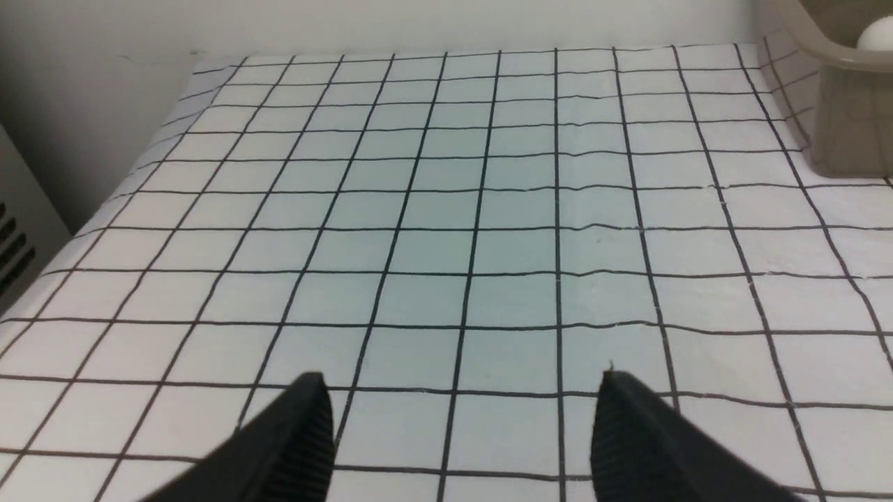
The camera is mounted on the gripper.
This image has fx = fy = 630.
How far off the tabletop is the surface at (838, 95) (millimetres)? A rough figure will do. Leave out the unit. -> 63
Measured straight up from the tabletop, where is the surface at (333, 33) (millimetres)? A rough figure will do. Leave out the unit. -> 18
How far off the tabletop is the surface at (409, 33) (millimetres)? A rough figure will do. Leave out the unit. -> 18
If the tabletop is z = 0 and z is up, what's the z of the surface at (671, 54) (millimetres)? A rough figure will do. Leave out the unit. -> 0
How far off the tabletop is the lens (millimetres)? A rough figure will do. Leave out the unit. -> 233
